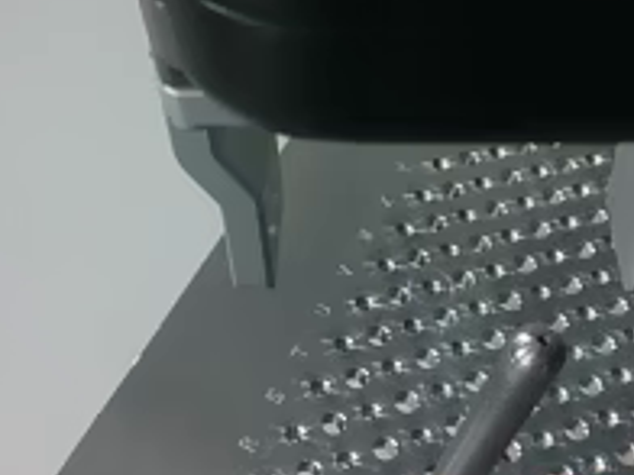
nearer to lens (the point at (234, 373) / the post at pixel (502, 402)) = the post at pixel (502, 402)
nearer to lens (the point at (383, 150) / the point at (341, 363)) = the point at (341, 363)
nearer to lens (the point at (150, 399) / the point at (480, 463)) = the point at (480, 463)
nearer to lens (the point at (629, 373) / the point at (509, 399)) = the point at (509, 399)
